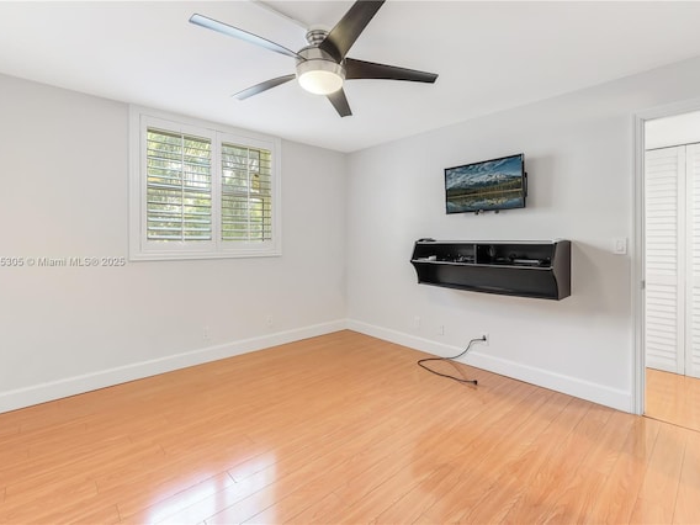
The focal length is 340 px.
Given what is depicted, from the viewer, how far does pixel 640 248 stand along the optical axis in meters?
2.47

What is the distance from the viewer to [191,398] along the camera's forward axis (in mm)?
2909

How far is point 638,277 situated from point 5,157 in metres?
4.89

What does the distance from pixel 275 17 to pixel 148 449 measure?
2.72 meters

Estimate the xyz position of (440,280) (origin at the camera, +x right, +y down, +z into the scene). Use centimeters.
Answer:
(103, 20, 380)

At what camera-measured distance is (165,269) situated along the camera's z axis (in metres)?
3.50

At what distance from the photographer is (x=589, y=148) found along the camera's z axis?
2.70 metres

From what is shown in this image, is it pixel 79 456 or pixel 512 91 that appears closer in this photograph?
pixel 79 456

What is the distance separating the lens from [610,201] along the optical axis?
2597 mm

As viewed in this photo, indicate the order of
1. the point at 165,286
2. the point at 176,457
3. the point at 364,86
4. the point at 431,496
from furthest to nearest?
the point at 165,286 > the point at 364,86 > the point at 176,457 > the point at 431,496

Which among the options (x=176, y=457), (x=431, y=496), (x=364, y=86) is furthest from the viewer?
(x=364, y=86)

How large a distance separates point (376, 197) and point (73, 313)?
340 cm

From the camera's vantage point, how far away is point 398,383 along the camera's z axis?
10.2 ft

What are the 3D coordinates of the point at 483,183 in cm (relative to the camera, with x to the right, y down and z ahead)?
(129, -77, 324)

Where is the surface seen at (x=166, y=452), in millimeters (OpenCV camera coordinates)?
(-1136, 1186, 2170)

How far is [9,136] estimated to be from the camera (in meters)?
2.73

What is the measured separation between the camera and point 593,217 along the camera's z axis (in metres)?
2.69

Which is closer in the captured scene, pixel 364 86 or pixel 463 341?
pixel 364 86

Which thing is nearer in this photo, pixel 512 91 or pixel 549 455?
pixel 549 455

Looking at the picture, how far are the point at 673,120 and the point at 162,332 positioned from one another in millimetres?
5256

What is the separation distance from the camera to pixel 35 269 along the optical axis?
286 centimetres

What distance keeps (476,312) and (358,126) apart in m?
2.37

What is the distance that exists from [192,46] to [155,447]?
102 inches
